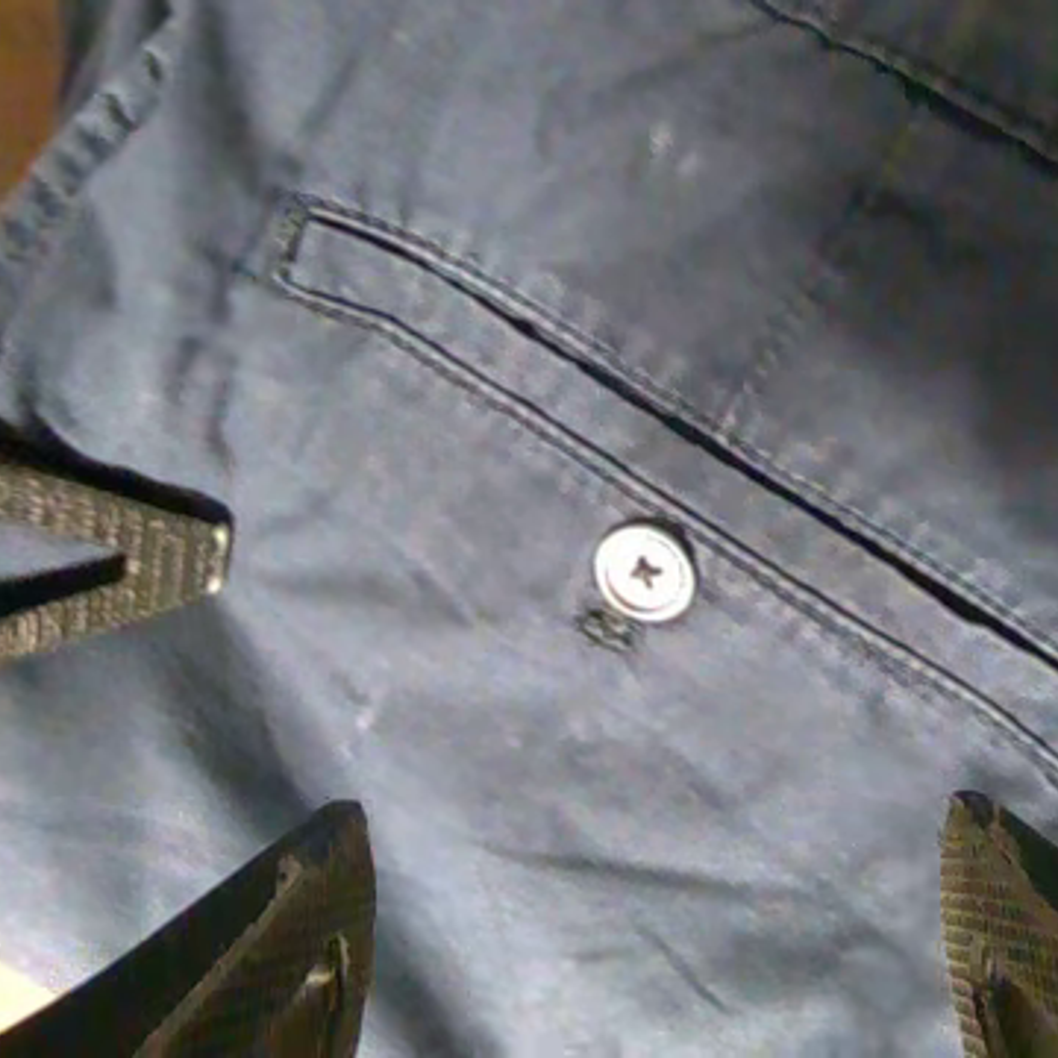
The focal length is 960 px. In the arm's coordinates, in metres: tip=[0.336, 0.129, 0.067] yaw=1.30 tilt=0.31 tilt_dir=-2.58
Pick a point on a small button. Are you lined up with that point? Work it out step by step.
Small button: at (645, 568)
Going straight down, the gripper lands at: (745, 644)
Offset right in the image ≈ -0.017 m
Offset up in the image ≈ 0.012 m
Image right, in the arm's axes = (cos(yaw), sin(yaw)) = (cos(1.30), sin(1.30)) = (0.267, 0.964)
Image up, in the arm's axes = (-sin(yaw), cos(yaw)) = (-0.964, 0.267)
Move = offset right × image right + offset up × image up = -0.017 × (0.267, 0.964) + 0.012 × (-0.964, 0.267) = (-0.016, -0.013) m
Target = tip + move = (0.336, 0.129) + (-0.016, -0.013) = (0.320, 0.116) m
Length of the move = √((-0.016)² + (-0.013)²) = 0.021 m
Lined up (within 0.02 m)? 0.021 ≥ 0.02, so no
